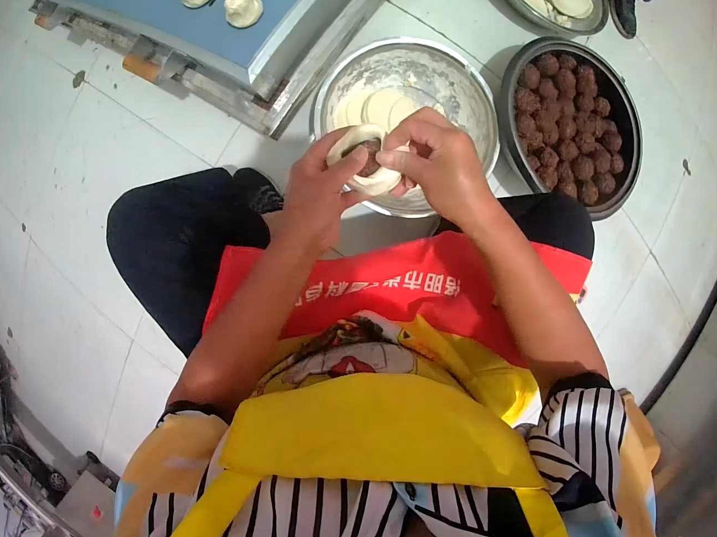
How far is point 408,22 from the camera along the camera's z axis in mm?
658

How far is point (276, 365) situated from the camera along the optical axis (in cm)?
42.0

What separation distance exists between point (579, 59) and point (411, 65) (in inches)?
17.28

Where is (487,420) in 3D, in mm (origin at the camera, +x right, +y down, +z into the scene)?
(108, 126, 245)

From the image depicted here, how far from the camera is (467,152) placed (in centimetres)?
26.8

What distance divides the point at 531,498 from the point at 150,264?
443 millimetres

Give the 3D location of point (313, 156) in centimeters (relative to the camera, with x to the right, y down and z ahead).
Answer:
(-4.3, -10.9, 31.3)

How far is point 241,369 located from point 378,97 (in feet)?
2.021

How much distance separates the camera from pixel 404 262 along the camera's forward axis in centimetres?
48.1

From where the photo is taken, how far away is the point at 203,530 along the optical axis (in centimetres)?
13.5

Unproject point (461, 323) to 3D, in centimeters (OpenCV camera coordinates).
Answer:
(13.5, 7.2, 42.4)

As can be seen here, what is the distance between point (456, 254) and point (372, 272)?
0.406 feet

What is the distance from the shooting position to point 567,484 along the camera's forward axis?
0.167 metres

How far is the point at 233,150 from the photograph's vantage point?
73.7 centimetres

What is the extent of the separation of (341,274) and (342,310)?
0.090m

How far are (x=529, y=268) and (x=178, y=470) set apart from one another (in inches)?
13.38

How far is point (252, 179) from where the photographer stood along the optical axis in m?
0.745

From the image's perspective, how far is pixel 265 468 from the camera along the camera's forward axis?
18.2cm
